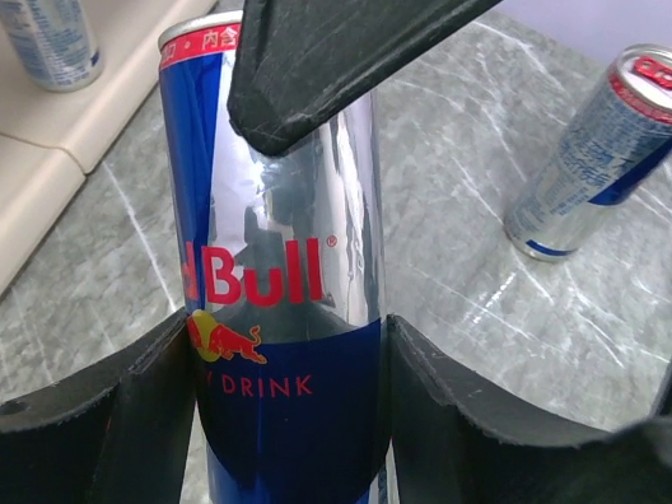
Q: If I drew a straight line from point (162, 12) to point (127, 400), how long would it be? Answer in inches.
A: Roughly 15.8 in.
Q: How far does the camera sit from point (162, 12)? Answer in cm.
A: The depth is 40.2 cm.
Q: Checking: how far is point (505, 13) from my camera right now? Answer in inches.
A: About 20.3 in from the camera.
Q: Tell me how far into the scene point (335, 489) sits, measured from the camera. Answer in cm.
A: Close to 11.5 cm.
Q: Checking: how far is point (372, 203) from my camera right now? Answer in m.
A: About 0.118 m.
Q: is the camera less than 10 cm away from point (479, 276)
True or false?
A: False.
